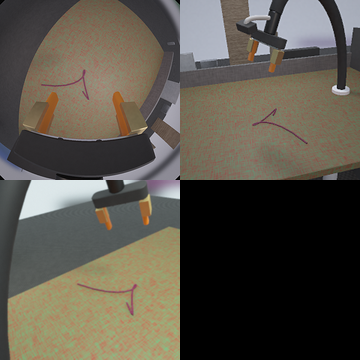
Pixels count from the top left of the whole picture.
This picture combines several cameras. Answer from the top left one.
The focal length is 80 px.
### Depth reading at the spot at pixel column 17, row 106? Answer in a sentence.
It's 107.2 centimetres away.

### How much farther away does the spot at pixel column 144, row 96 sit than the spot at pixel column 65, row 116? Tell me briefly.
by 8.0 centimetres

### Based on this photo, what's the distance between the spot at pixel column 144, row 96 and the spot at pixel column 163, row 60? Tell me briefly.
Just about 39.4 centimetres.

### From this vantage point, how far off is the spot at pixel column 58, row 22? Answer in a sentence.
It's roughly 26.2 centimetres from the lens.

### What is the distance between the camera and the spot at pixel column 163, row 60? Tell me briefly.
Roughly 43.1 centimetres from the viewpoint.

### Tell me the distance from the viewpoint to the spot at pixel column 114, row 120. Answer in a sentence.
It's about 48.9 centimetres away.

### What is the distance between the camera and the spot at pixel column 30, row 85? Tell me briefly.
Somewhere near 32.5 centimetres.

